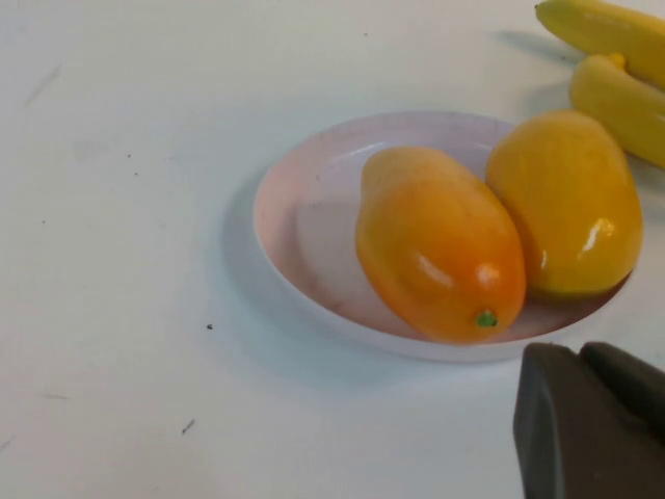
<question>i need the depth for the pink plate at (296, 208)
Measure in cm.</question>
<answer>33.7 centimetres</answer>
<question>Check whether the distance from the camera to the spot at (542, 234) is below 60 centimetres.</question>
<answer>yes</answer>
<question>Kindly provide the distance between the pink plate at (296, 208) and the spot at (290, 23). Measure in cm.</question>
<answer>26.1 centimetres</answer>
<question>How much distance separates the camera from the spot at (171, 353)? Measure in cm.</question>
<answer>27.0 centimetres</answer>
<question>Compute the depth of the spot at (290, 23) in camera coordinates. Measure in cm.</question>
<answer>53.3 centimetres</answer>
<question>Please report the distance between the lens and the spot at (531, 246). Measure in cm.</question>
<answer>26.1 centimetres</answer>
